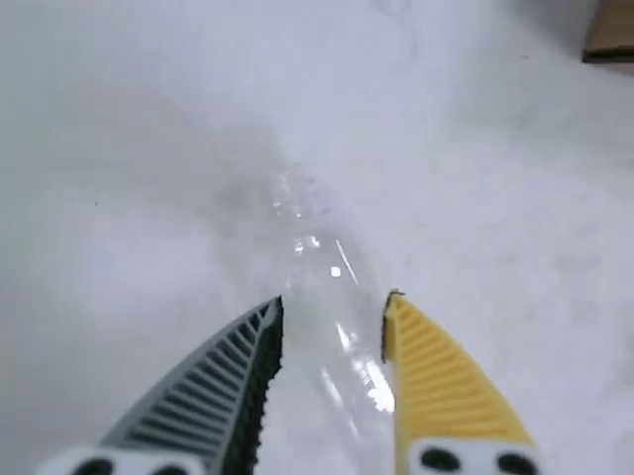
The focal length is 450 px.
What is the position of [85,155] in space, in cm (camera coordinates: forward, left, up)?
(14.8, 7.7, 2.8)

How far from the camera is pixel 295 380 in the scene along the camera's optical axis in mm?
174

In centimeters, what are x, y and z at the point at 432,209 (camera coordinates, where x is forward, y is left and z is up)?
(15.4, -3.9, 1.0)

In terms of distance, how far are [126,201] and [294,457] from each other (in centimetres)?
12.2

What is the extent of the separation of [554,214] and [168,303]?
0.459 feet

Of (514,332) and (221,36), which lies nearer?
(221,36)

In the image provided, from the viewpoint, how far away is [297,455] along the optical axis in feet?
0.61

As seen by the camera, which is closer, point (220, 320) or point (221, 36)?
point (221, 36)

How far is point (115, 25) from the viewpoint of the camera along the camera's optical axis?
0.14 meters

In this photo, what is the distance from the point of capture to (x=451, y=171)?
15.0 centimetres

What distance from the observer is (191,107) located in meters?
0.14

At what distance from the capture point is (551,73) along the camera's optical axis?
14.0 centimetres

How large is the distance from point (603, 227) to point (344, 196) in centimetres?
9.1

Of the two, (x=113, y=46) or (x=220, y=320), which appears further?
(x=220, y=320)

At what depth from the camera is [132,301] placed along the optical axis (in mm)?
165

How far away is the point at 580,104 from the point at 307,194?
9.2 cm

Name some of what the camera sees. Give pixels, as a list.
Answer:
- clear bottle (308, 228)

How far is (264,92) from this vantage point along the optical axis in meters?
0.14
